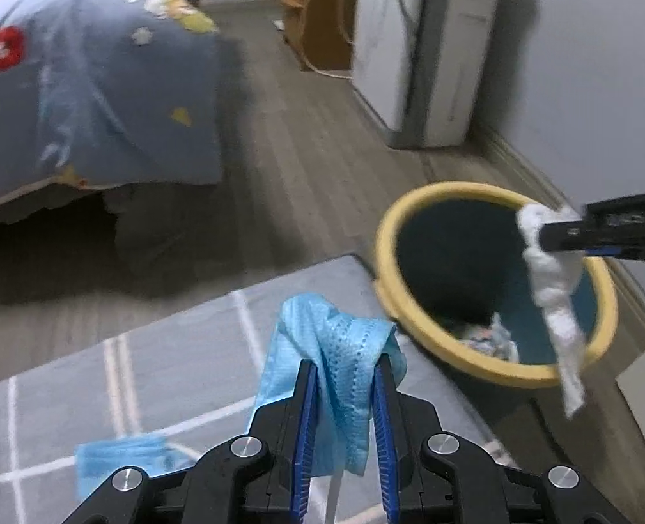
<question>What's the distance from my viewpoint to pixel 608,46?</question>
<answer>approximately 53.2 centimeters</answer>
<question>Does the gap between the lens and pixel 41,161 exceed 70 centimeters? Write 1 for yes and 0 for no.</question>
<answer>0</answer>
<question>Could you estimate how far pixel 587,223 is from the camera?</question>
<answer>approximately 16.9 centimeters</answer>
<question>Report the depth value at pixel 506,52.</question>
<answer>approximately 83.8 centimeters</answer>
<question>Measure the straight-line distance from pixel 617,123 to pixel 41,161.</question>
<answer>approximately 102.8 centimeters</answer>
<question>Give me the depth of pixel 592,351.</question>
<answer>approximately 28.2 centimeters</answer>
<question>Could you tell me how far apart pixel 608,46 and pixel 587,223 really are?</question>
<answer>approximately 68.8 centimeters</answer>
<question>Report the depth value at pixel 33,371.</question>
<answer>approximately 28.8 centimeters</answer>
